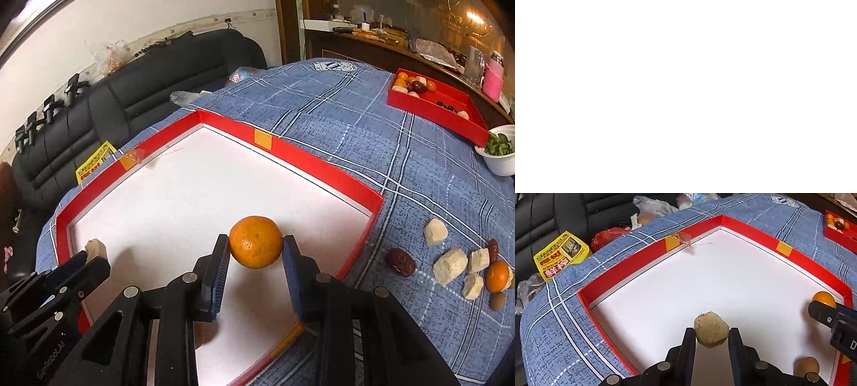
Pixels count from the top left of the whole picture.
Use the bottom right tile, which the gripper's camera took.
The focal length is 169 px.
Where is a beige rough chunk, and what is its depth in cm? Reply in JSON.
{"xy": [712, 329], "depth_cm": 11.7}
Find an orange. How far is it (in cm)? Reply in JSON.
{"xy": [823, 299], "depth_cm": 15.4}
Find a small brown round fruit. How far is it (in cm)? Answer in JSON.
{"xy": [806, 366], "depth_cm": 11.9}
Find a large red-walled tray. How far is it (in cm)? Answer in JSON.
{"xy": [784, 249], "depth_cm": 25.0}
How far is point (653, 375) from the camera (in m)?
0.067
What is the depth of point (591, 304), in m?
0.148
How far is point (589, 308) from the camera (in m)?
0.145
